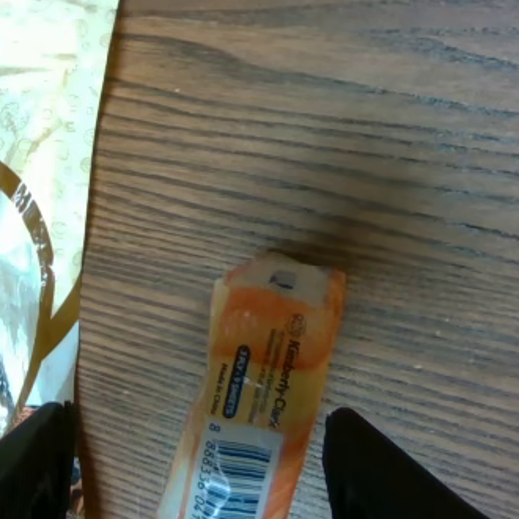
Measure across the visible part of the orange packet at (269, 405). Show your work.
True size ≈ 2.4 cm
Edge pixels: (201, 388), (317, 417)
Apparent size = √((317 - 201)² + (417 - 388)²) = 120 px
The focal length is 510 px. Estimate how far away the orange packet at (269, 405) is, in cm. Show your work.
Distance from the camera = focal length · true size / apparent size = 510 · 2.4 / 120 = 10.2 cm
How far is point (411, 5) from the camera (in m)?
0.13
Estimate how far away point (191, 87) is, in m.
0.15
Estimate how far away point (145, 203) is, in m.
0.16
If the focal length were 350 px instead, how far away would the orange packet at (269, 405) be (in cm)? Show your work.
Distance from the camera = focal length · true size / apparent size = 350 · 2.4 / 120 = 7.0 cm
